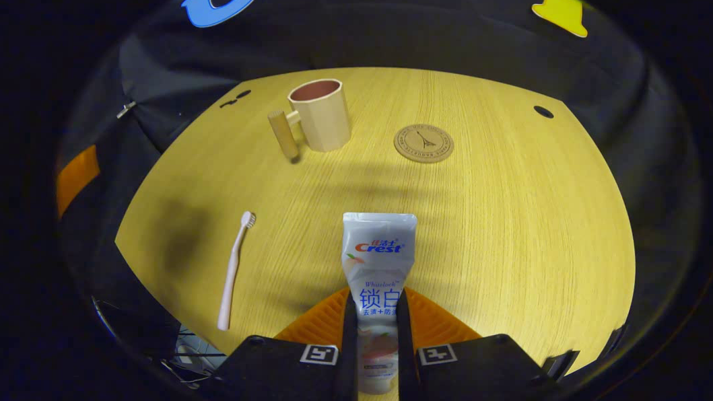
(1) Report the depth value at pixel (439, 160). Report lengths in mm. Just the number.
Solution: 277
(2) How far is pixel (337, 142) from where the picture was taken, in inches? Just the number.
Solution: 12.3
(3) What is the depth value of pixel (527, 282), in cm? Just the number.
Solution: 16.4
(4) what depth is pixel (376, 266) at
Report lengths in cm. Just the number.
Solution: 12.6
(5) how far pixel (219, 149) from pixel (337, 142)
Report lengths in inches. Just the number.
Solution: 10.6
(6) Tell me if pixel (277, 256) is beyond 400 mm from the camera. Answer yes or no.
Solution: No.
